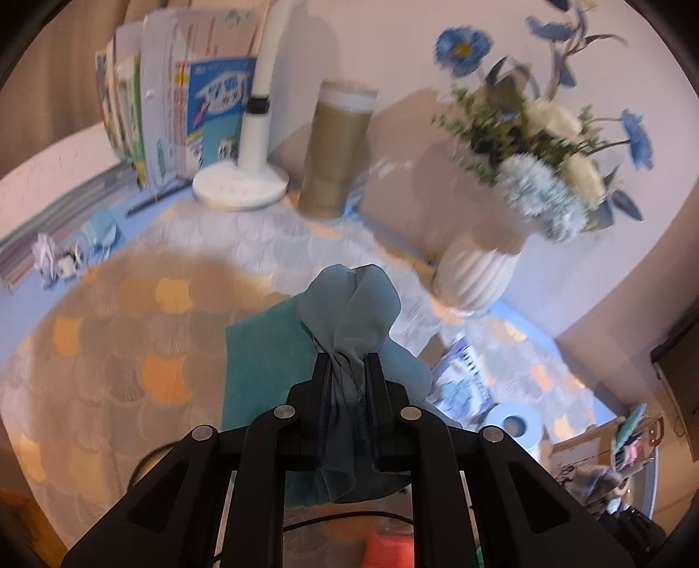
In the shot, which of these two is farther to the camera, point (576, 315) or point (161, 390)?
point (576, 315)

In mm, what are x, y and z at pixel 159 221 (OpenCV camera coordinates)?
(-241, -90, 277)

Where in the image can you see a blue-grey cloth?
[350, 306]

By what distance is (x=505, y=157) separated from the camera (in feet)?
0.67

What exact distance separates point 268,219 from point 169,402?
9.40 inches

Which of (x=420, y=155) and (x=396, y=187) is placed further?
(x=396, y=187)

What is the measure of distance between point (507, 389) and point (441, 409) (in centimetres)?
14.5

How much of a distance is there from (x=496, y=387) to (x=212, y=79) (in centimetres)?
55.7

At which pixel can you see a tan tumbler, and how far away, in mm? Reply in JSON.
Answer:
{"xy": [334, 148], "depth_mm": 283}

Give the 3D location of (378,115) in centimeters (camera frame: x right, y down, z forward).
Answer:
(4.3, -23.6, 30.3)

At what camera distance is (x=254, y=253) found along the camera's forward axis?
291 mm

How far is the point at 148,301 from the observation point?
0.22m

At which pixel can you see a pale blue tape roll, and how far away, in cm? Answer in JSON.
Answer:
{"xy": [515, 424], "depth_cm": 23.3}

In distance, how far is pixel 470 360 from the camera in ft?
0.80

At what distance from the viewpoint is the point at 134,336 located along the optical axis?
7.62 inches

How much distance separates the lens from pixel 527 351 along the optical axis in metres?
0.32

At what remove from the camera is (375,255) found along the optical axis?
13.37 inches

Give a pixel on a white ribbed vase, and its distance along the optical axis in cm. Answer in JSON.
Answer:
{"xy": [476, 275], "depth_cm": 27.0}

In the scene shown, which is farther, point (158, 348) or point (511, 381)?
point (511, 381)

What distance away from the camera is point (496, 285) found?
0.884ft

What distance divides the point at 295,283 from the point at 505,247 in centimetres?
22.9

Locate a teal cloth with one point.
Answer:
(262, 349)

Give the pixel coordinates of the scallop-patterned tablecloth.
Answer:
[109,341]
